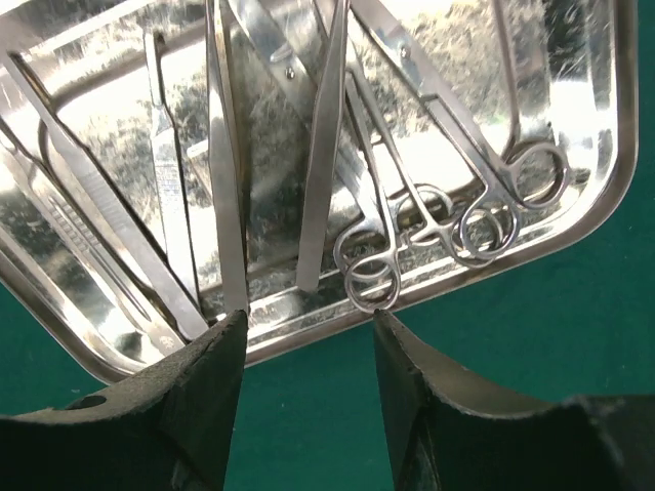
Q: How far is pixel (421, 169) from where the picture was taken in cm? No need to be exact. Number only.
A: 16
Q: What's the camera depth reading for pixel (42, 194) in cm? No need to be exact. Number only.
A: 15
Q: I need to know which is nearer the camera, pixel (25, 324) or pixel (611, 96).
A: pixel (611, 96)
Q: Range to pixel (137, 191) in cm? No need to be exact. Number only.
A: 15
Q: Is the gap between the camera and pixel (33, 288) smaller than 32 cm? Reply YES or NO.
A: YES.
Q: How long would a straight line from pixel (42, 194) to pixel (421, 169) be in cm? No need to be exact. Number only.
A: 15
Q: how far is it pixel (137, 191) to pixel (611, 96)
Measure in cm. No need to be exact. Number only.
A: 18
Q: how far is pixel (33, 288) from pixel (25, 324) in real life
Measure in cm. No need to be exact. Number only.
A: 2
